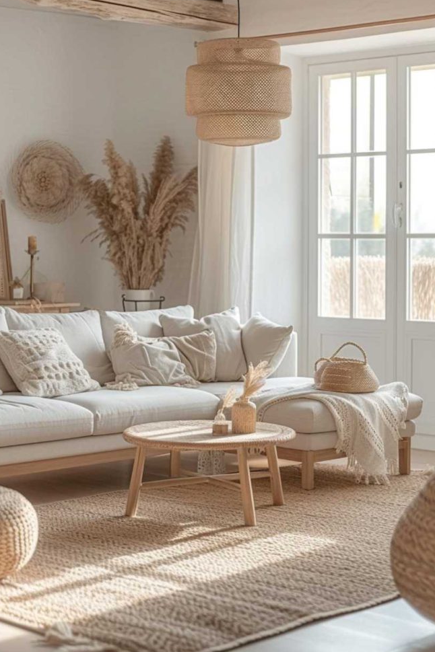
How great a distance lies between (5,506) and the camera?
3.82 meters

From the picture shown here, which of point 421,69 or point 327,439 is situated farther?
point 421,69

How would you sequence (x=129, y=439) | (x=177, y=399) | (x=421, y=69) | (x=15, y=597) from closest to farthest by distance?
(x=15, y=597), (x=129, y=439), (x=177, y=399), (x=421, y=69)

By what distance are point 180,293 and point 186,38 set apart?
1827 millimetres

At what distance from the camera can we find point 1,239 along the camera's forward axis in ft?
24.1

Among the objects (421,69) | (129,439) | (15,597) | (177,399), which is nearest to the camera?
(15,597)

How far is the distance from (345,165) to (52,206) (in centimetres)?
208

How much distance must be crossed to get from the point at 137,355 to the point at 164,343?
0.25 meters

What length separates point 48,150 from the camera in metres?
7.63

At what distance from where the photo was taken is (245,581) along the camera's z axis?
3856 mm

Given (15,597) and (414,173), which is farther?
(414,173)

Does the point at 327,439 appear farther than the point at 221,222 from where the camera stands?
No

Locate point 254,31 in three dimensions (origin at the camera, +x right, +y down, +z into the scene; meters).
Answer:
(0.25, -1.94, 7.13)

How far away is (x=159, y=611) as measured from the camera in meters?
3.52

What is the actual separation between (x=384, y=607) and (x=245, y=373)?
2909 mm

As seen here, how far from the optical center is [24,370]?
5535 mm

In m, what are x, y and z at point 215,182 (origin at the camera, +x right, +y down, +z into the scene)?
(-0.02, -0.97, 7.32)

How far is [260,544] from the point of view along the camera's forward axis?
4.39 meters

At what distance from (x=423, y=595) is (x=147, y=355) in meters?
3.17

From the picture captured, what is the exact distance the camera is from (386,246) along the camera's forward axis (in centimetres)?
709

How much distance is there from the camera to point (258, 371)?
4.92 meters

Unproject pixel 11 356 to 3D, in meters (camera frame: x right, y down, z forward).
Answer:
(-1.06, 0.16, 5.57)

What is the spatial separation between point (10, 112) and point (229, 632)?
5.00m
